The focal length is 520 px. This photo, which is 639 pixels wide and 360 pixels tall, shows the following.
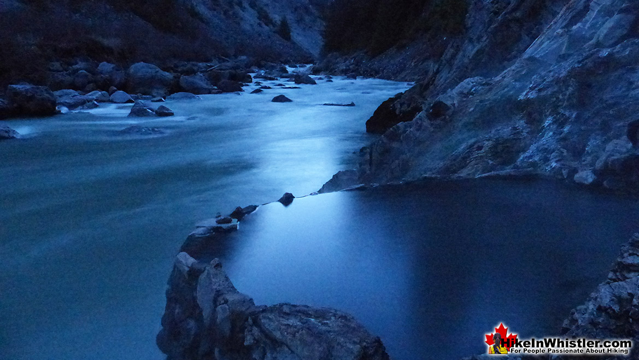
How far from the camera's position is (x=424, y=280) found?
2.76 m

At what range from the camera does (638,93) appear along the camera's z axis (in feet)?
13.7

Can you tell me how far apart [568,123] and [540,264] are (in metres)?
2.25

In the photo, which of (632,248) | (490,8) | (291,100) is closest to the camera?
(632,248)

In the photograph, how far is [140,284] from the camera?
4.65m

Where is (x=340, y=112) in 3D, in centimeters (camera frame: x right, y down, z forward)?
(67, -213, 1642)

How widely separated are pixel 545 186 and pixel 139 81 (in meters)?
20.1

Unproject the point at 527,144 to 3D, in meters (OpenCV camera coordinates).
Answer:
(1.92, -0.33, 4.80)

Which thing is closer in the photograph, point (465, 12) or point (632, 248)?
point (632, 248)

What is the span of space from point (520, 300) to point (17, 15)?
1228 inches

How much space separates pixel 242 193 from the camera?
26.7 ft

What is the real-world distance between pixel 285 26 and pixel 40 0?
3122 cm

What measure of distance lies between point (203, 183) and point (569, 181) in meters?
6.19

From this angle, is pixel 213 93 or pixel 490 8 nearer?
pixel 490 8

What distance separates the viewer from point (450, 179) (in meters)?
4.61

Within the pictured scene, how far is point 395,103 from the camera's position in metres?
11.7

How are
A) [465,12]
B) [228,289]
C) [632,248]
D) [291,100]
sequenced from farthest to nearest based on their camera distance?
[465,12] → [291,100] → [228,289] → [632,248]

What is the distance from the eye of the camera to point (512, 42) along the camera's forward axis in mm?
8102

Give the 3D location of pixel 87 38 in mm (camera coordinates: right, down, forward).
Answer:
(-12538, -7626, 28031)

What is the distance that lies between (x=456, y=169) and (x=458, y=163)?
3.0 inches

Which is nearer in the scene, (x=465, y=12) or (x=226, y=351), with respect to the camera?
(x=226, y=351)

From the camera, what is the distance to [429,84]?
11.1m

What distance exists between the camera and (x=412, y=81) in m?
24.9
